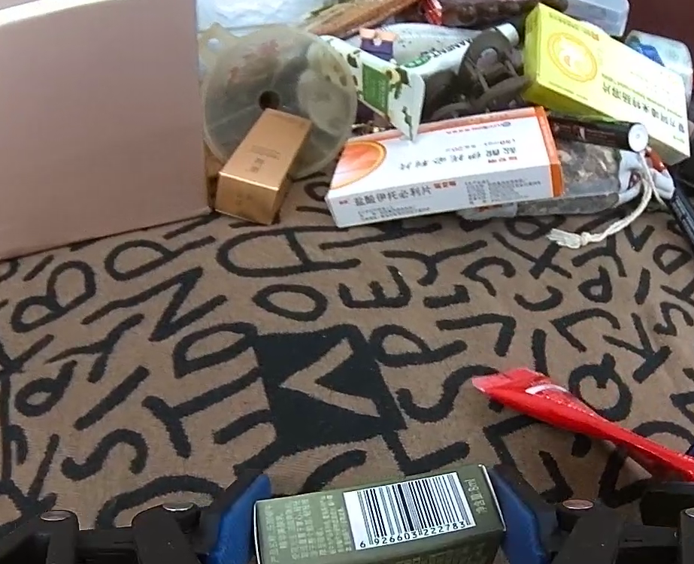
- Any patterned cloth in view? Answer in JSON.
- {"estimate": true}
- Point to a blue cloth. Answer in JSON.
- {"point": null}
